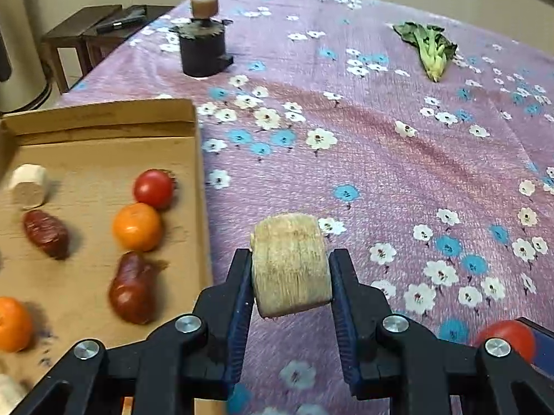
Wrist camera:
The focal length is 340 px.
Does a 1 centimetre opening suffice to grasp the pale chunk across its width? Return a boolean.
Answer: false
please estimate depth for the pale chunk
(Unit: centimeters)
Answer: 10.3 centimetres
